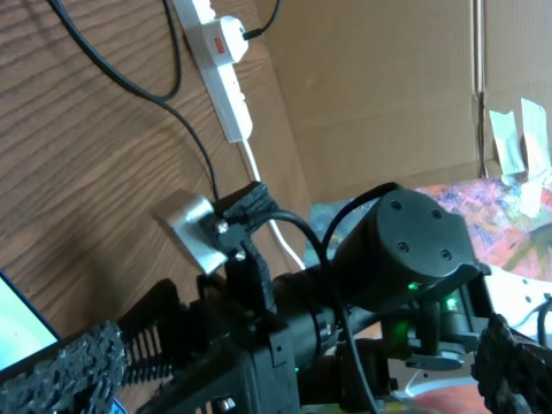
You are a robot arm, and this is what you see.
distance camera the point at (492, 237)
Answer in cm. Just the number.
98
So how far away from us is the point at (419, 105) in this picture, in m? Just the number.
0.82
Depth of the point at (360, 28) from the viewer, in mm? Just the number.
768
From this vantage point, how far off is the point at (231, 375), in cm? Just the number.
16
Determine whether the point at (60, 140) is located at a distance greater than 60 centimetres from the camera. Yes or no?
No.
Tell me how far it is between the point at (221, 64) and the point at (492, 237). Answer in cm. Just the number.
89
